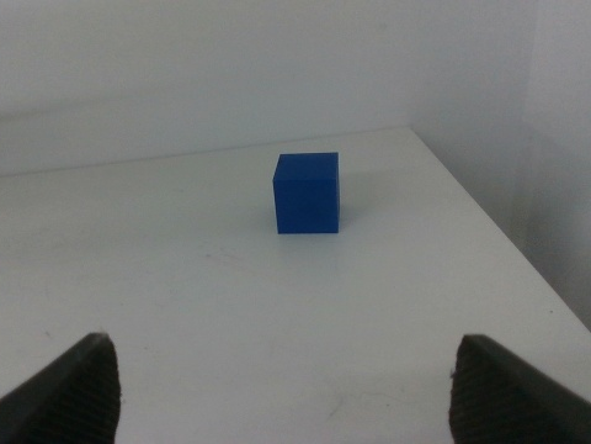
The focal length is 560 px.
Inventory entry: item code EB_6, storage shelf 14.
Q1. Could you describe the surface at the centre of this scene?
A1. It is a plain, pale, flat surface with a few faint marks.

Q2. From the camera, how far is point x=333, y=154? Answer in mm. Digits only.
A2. 463

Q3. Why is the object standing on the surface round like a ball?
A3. The object is not round, as it has flat faces and straight edges.

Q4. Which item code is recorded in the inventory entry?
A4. The recorded item code is EB_6.

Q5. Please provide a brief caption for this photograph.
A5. A blue cube between dark gripper fingers

